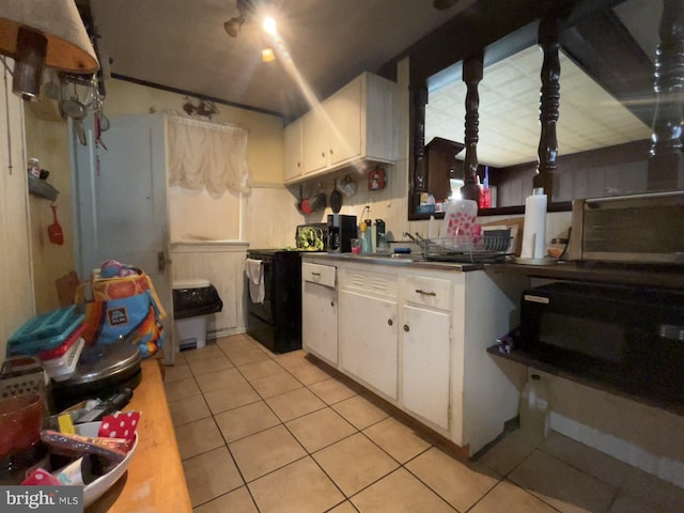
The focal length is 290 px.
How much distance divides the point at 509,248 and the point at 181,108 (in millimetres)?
3226

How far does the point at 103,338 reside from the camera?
127 cm

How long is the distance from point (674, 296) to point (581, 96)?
2274 mm

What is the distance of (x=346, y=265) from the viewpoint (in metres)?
1.95

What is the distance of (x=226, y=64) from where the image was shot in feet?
8.18

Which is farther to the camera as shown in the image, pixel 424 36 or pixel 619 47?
pixel 424 36

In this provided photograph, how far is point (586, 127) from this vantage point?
8.92 ft

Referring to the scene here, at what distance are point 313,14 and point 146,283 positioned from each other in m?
1.96

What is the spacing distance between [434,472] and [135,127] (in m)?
3.03

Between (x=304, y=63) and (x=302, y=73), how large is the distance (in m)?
0.15

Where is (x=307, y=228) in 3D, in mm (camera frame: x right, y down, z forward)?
(-348, -284, 2914)

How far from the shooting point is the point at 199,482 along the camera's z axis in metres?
1.26

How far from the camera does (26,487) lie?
0.50 meters

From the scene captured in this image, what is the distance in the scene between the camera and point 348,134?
245cm

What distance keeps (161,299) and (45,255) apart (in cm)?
88

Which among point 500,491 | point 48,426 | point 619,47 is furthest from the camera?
point 619,47

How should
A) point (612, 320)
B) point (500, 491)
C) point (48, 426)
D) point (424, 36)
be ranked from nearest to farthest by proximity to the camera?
point (48, 426) < point (612, 320) < point (500, 491) < point (424, 36)

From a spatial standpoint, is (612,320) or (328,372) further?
(328,372)

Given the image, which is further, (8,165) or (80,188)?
(80,188)

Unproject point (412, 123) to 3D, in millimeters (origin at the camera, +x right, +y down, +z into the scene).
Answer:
(557, -1059, 2316)

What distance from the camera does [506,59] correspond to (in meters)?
2.12

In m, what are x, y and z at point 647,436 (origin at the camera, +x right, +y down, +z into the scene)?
(1.36, 0.80, 1.30)

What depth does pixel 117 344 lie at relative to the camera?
1173 millimetres
